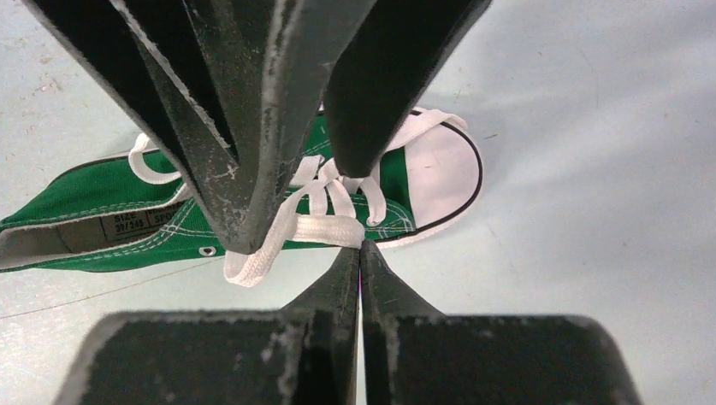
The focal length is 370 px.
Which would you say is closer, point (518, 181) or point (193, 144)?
point (193, 144)

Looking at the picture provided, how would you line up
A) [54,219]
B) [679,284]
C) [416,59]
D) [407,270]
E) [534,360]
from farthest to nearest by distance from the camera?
[679,284] > [407,270] > [54,219] > [416,59] > [534,360]

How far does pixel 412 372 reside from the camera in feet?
0.103

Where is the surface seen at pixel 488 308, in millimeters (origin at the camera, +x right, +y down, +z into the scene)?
(99, 81, 277)

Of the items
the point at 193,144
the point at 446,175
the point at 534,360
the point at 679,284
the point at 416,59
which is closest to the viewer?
the point at 534,360

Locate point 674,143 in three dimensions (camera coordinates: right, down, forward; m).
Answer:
(0.256, -0.048, 0.292)

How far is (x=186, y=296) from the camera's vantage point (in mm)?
241

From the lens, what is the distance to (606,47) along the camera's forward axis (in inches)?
10.87

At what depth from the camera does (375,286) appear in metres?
0.096

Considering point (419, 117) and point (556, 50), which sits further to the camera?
point (556, 50)

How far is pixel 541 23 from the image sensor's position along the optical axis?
10.48 inches

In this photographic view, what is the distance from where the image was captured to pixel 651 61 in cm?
28.3

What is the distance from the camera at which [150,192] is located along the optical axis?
0.187 m

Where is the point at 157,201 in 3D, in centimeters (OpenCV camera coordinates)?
(-10.0, -0.1, 18.4)

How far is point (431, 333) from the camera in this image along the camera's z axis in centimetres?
3.3

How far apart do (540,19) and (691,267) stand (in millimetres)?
243

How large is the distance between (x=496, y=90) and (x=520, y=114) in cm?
2.6

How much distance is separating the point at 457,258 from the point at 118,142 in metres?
0.238

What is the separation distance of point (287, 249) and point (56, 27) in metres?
0.190

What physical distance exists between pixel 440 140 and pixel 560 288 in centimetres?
16.5

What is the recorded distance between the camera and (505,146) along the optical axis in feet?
0.883

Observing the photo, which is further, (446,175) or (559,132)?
(559,132)

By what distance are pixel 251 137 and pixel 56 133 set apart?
21.9 cm
